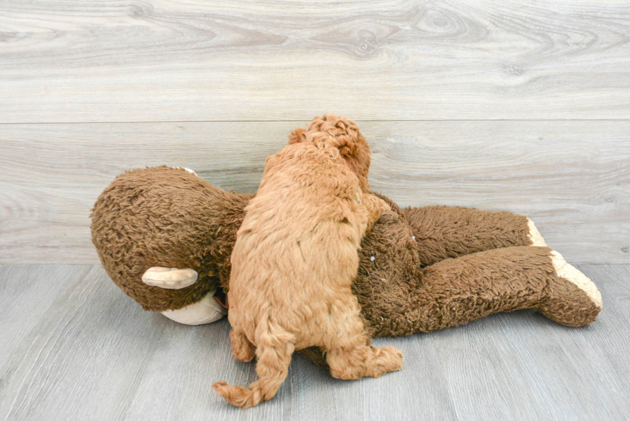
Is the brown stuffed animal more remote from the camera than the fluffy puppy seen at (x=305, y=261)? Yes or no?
yes

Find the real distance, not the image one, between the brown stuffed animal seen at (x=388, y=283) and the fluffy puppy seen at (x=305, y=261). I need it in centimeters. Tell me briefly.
Roughly 14.8 centimeters.

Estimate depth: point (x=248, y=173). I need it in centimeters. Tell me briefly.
83.1 centimeters from the camera.

